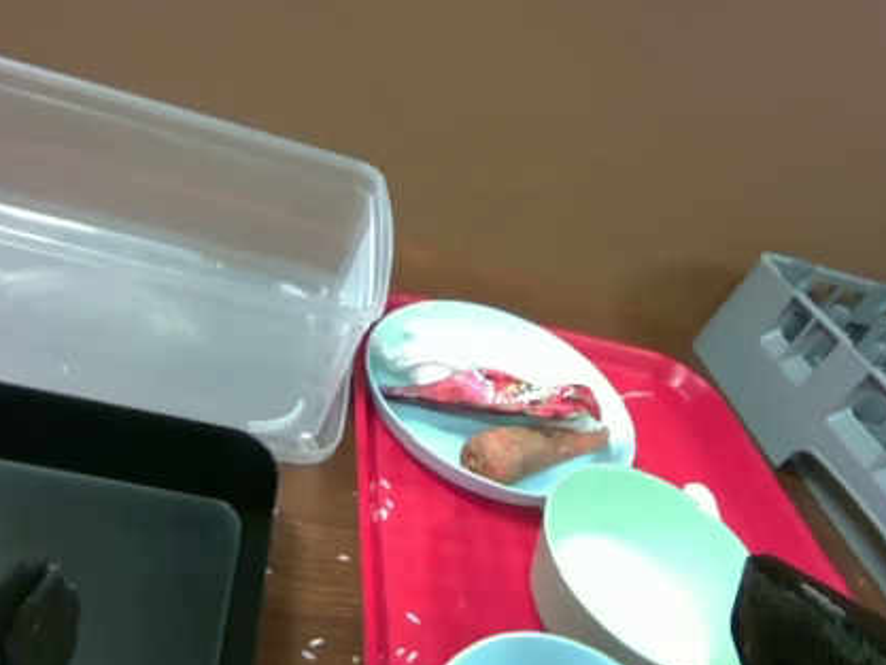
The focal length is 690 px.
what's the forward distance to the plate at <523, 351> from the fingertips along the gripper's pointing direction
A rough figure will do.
39 centimetres in the pointing direction.
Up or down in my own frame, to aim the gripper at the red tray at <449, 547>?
It's down in the gripper's frame.
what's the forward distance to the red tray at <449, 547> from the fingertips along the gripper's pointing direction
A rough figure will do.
20 centimetres in the pointing direction.
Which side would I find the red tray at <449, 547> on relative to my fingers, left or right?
Right, as far as I can tell.
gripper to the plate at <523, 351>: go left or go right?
Right for the plate at <523, 351>.
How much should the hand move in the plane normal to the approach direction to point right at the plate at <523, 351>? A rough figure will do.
Move 9 centimetres right and 16 centimetres down.
